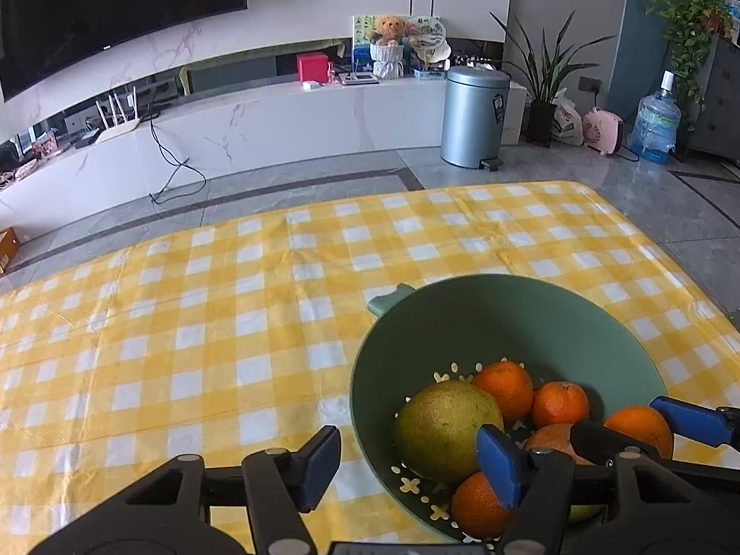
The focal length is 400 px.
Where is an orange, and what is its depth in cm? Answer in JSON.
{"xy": [503, 380], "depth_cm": 27.2}
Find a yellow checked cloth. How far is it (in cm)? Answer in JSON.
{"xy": [217, 341], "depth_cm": 33.6}
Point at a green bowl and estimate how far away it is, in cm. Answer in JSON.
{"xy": [458, 322], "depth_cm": 29.3}
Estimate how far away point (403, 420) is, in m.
0.240
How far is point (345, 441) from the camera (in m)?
0.279
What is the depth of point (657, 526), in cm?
5.8
